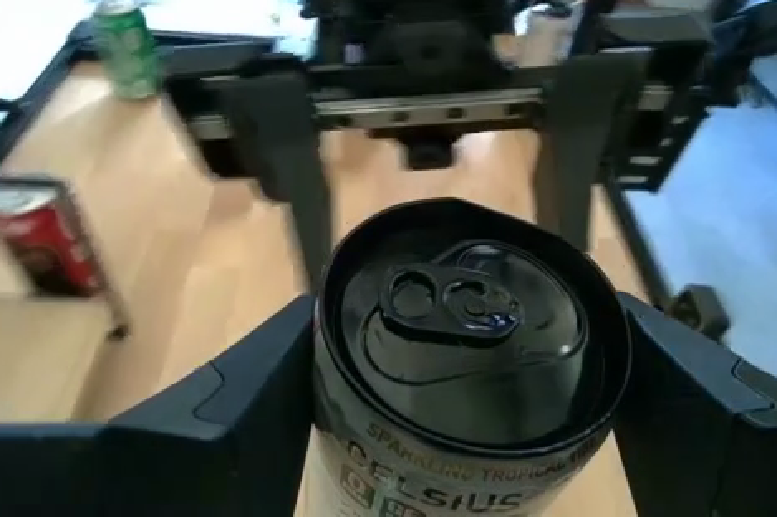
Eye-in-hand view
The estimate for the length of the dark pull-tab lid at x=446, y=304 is 24 mm.
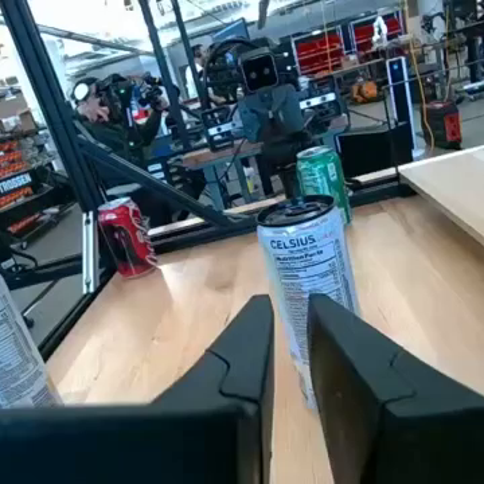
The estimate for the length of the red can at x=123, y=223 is 127 mm.
